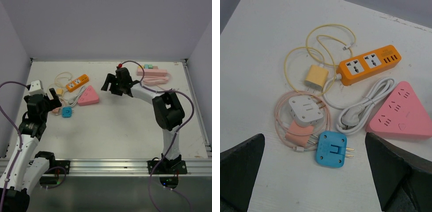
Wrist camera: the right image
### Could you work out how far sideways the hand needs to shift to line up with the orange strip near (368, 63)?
right 4.3in

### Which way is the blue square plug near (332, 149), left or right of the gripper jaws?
right

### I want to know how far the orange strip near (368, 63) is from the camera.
15.4in

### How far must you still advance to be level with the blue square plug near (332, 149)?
3.0in

